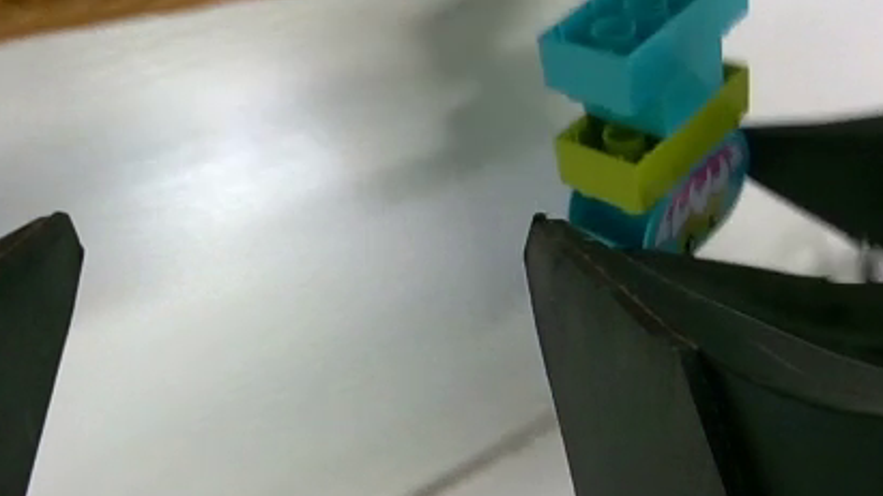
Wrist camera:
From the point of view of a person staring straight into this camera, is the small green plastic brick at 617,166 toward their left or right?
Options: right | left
left
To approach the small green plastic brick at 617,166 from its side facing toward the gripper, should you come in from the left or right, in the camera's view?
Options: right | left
left
